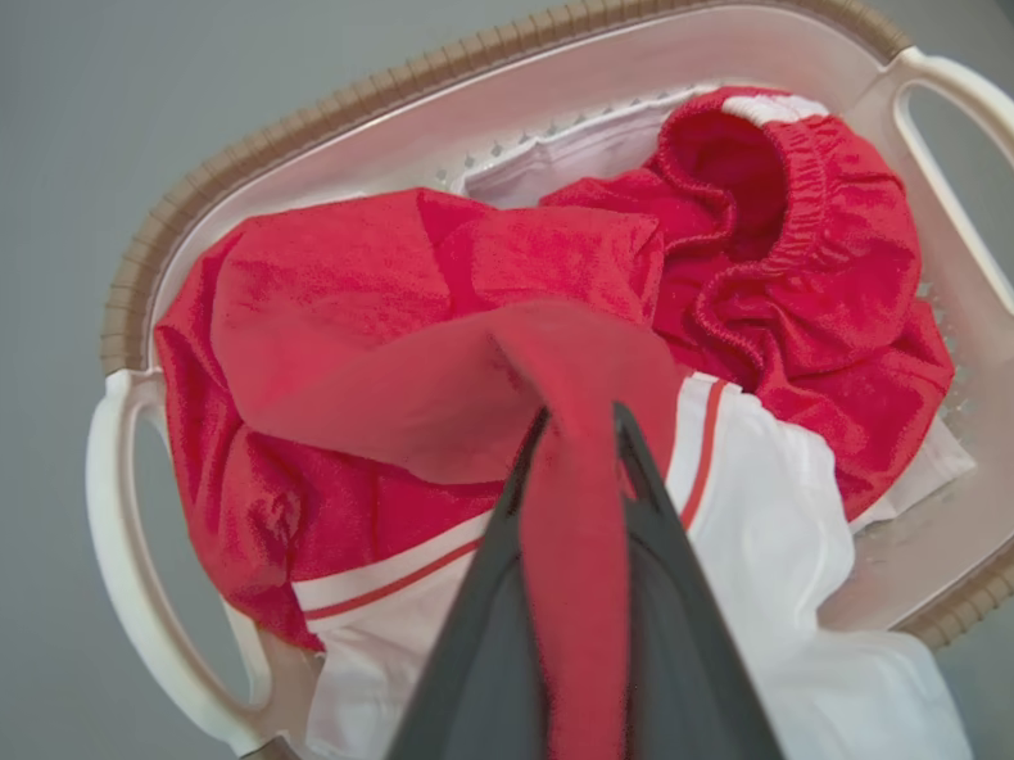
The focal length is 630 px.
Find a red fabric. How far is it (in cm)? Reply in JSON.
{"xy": [792, 313], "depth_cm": 24.2}
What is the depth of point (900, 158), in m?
0.237
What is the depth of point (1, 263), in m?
0.341
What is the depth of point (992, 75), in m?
0.398
